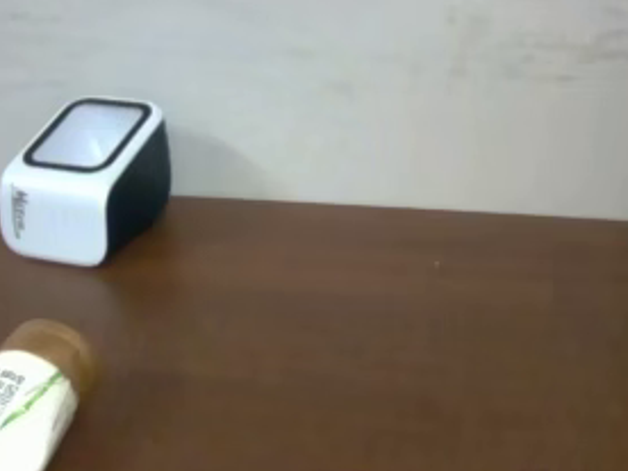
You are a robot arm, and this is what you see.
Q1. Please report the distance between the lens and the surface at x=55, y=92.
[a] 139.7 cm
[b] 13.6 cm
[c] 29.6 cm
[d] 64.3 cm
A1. [d]

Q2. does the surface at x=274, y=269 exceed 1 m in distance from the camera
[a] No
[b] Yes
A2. [a]

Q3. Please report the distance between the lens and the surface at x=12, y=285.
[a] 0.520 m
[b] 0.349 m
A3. [a]

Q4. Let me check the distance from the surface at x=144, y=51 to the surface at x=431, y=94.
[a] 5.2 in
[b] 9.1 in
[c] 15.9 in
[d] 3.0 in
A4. [b]

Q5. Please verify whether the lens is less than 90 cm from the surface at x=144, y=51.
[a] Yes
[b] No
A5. [a]

